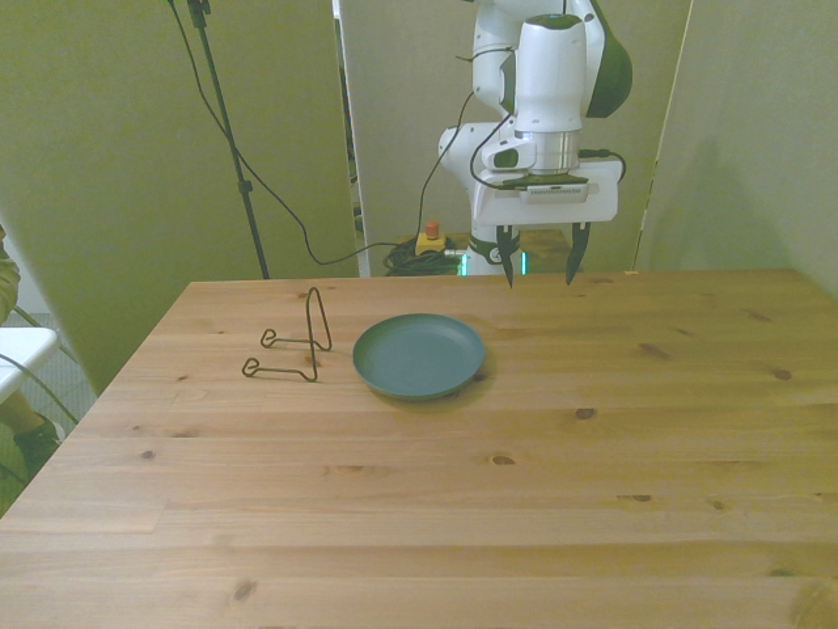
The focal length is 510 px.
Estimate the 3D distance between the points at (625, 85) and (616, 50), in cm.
4.7
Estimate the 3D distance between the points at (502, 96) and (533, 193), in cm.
13.8
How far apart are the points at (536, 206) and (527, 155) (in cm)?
7.7
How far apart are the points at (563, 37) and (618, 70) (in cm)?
13.0
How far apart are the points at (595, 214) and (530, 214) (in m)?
0.088
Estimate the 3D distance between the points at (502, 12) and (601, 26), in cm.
17.7
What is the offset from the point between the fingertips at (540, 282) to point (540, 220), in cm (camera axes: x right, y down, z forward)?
-1.4, -8.2, -6.0
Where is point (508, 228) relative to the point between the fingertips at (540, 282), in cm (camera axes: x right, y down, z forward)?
-5.6, -7.3, -4.7
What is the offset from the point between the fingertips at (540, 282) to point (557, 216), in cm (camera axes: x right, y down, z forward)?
0.8, -8.6, -6.4
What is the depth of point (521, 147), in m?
0.656
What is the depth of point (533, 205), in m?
0.704
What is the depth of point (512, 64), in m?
0.672
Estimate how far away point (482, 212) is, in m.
0.711
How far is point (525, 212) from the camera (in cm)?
70.9
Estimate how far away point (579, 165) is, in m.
0.690
